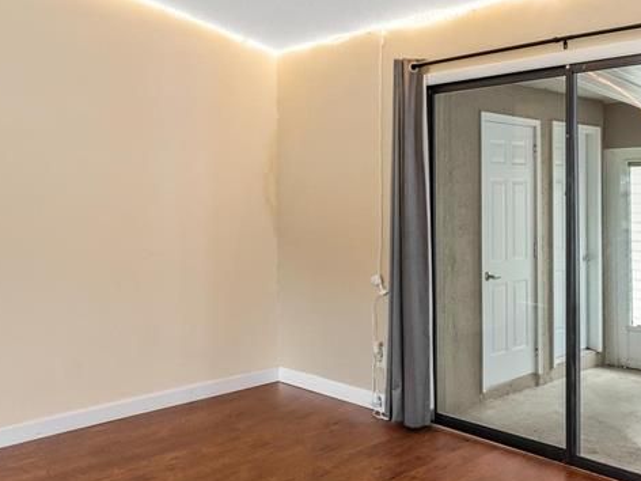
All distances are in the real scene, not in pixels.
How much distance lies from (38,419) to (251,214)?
208cm

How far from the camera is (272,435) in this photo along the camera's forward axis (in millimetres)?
4111

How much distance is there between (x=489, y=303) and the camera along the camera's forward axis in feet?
14.3

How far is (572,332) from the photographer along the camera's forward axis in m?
3.70

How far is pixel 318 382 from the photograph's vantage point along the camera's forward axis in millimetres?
5046

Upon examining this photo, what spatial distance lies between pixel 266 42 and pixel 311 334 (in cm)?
231

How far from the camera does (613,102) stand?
3548 mm

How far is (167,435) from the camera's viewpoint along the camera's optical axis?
13.4 ft

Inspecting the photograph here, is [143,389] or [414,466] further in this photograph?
[143,389]

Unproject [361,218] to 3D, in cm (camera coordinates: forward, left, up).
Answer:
(469, -29, 17)

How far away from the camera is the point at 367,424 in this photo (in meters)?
4.34

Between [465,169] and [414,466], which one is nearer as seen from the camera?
[414,466]

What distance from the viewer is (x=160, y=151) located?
4507mm

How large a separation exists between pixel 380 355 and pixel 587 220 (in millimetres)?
1674

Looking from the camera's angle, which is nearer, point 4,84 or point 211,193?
point 4,84

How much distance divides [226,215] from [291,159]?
2.30 ft

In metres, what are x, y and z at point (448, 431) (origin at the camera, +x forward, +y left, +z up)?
(4.25, -0.81, -1.20)

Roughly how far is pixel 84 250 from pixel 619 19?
11.1ft

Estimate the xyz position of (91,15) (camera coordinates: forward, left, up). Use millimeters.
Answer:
(4072, 1471, 1445)

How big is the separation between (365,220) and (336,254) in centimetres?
39

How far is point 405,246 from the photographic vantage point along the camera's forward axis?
4.21m
